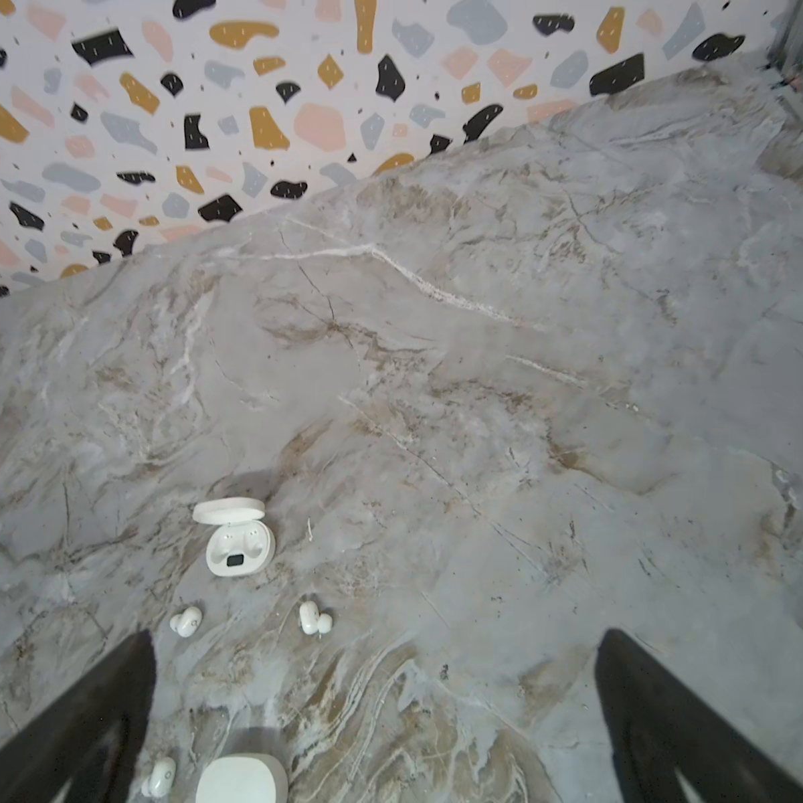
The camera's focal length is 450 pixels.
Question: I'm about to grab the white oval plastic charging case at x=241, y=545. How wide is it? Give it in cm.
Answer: 5.2

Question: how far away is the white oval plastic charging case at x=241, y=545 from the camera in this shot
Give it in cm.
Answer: 37.5

